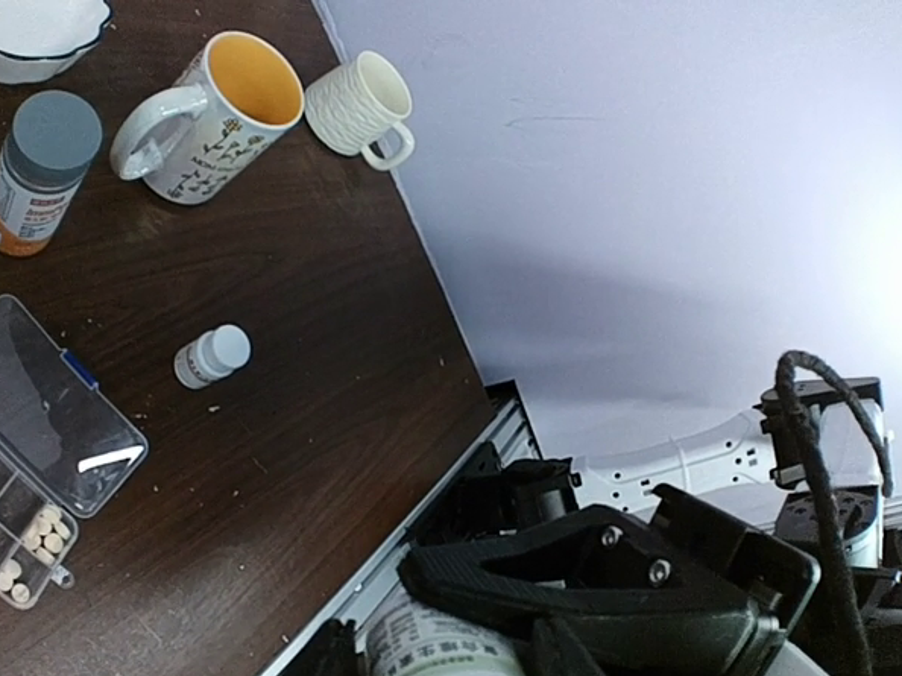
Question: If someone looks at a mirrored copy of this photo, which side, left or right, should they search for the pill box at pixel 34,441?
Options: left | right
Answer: right

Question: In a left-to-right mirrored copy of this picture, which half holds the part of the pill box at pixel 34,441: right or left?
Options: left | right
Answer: right

